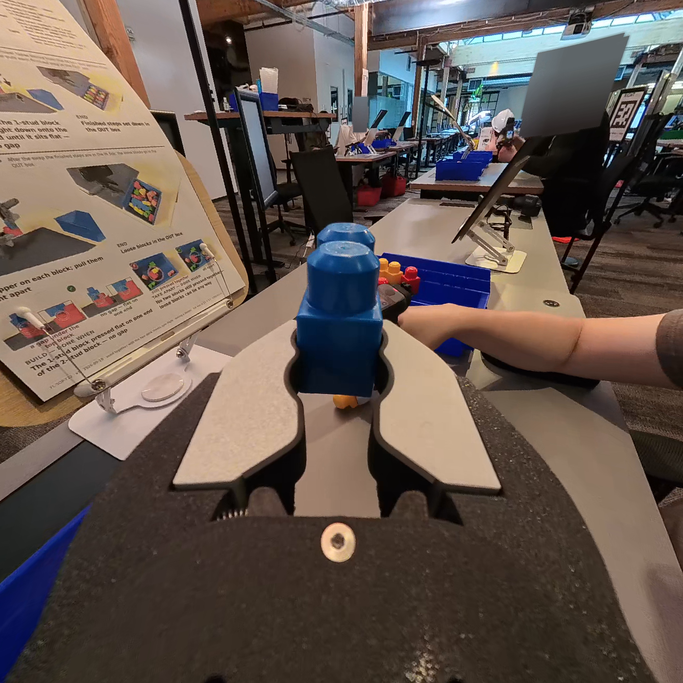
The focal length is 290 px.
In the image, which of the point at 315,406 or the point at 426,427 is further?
the point at 315,406

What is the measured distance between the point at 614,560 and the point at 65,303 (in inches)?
23.99

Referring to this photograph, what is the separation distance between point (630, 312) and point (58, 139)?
2.787 m

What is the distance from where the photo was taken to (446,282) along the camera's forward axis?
2.146 ft

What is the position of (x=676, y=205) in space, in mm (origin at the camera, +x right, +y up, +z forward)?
(4175, 1696, 3572)

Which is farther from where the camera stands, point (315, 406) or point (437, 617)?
point (315, 406)

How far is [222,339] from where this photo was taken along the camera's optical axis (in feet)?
1.965

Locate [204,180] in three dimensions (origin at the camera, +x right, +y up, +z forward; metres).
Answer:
(-2.376, 2.789, 4.965)

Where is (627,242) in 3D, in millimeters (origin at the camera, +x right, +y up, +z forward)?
(3004, 1045, 3011)

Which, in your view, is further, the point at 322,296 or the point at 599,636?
the point at 322,296

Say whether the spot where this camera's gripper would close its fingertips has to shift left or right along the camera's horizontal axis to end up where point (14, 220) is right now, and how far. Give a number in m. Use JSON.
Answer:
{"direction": "left", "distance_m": 0.302}

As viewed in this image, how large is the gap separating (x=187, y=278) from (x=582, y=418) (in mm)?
606

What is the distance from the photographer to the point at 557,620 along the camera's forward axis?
1.64 inches

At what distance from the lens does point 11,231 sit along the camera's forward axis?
0.264 metres

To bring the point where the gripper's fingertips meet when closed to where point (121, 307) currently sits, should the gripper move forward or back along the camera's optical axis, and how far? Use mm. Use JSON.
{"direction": "forward", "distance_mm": 186}

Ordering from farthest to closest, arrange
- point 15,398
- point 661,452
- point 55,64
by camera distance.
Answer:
1. point 661,452
2. point 55,64
3. point 15,398

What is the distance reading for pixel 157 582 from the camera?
44 millimetres

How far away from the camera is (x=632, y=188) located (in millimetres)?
3447

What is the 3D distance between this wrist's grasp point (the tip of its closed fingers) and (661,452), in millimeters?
677

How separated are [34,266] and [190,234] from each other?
0.565 feet

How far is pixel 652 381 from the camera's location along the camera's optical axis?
1.251 ft

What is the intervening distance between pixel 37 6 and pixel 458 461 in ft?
1.985

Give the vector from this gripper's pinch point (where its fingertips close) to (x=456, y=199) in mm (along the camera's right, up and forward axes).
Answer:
(740, 905, 1697)

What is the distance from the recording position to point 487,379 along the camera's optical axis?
1.611ft

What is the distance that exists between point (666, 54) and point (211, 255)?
7.751 m

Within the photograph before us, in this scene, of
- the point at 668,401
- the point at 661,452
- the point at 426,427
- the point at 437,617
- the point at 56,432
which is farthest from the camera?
the point at 668,401

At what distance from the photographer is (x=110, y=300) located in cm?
32.3
